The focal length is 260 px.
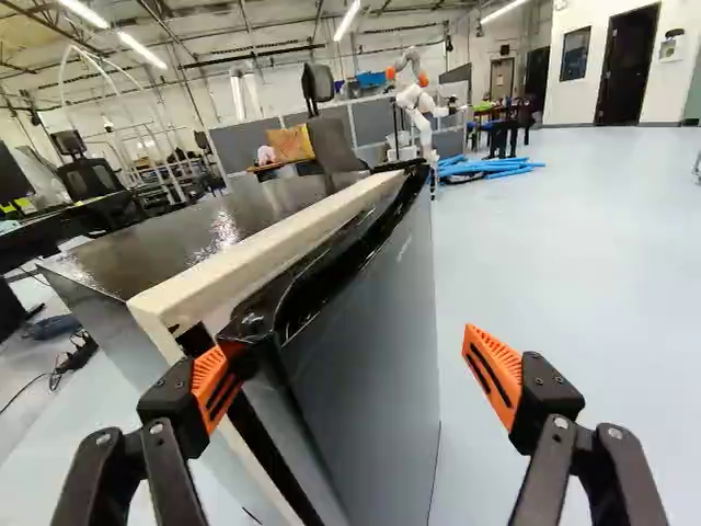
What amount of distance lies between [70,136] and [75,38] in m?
4.280

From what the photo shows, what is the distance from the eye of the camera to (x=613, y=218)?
1902mm

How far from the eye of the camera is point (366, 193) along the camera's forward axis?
361 millimetres

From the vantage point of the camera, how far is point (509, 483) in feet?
2.181

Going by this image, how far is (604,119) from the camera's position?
17.576 ft

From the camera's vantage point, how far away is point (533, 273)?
1475mm

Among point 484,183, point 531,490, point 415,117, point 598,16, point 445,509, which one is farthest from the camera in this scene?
point 598,16

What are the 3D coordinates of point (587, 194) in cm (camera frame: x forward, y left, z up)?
(241.4, -211.5, 74.2)

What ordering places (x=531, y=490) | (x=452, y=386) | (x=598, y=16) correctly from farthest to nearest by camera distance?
(x=598, y=16) → (x=452, y=386) → (x=531, y=490)

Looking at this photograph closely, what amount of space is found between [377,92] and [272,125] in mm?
1784

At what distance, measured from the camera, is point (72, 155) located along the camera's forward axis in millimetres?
2010

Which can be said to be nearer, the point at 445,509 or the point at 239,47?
the point at 445,509

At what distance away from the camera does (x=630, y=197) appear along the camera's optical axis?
218.2 cm

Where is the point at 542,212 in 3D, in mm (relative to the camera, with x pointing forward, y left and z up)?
(2231, -1555, 529)

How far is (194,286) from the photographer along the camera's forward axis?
18.4cm

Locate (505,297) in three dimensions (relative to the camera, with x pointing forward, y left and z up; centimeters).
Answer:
(133.2, -73.4, -12.1)

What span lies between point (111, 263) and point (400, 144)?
136.23 inches

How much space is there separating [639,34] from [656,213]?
17.736 feet

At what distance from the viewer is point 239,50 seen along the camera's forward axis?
5645 millimetres

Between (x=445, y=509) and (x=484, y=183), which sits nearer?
(x=445, y=509)

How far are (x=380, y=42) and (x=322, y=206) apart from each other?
8.043 meters

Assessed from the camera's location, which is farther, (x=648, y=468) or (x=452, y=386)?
(x=452, y=386)

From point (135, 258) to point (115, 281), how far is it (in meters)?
0.056
